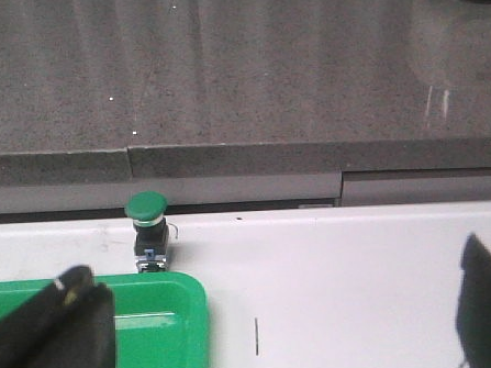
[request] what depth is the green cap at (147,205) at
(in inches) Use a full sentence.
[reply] From the look of it, the green cap at (147,205) is 20.0 in from the camera.
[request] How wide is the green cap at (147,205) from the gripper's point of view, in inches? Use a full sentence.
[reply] Edge to edge, the green cap at (147,205) spans 1.5 in.
